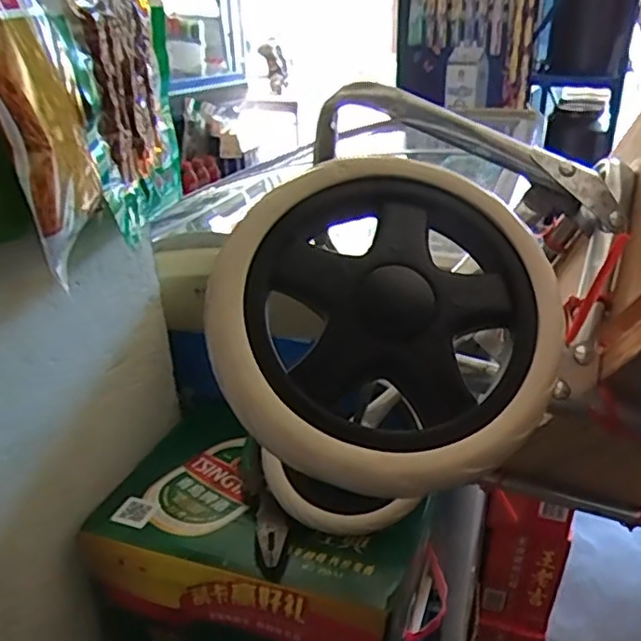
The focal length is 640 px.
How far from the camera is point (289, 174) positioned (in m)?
1.217

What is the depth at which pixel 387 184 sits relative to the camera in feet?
0.929

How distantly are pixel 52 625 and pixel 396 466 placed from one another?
1.468 ft

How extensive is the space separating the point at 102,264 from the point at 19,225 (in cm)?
12.5

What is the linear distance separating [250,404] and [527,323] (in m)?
0.119

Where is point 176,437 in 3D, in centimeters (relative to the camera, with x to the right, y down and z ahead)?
(-14.0, 11.6, 63.7)

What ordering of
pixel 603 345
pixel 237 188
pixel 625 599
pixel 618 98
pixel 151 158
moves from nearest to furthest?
pixel 603 345, pixel 151 158, pixel 237 188, pixel 625 599, pixel 618 98

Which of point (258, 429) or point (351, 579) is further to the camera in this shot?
point (351, 579)

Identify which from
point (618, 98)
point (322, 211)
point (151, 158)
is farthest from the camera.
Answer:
point (618, 98)

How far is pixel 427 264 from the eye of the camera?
26.7 centimetres

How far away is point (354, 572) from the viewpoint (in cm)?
48.6

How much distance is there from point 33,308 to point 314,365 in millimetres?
305

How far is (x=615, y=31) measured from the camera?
238.1 centimetres

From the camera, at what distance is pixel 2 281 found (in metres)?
0.445

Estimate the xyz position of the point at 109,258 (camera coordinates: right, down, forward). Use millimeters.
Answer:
(-174, -50, 558)

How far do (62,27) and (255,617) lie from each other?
1.457ft

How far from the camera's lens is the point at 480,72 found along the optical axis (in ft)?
8.277

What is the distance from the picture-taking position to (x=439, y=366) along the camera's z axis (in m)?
0.251

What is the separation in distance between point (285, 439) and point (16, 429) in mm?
331

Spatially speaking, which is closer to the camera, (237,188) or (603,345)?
(603,345)

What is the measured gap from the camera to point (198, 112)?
2777 millimetres

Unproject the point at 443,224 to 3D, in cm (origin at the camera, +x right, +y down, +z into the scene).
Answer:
(5.5, -4.2, 28.2)
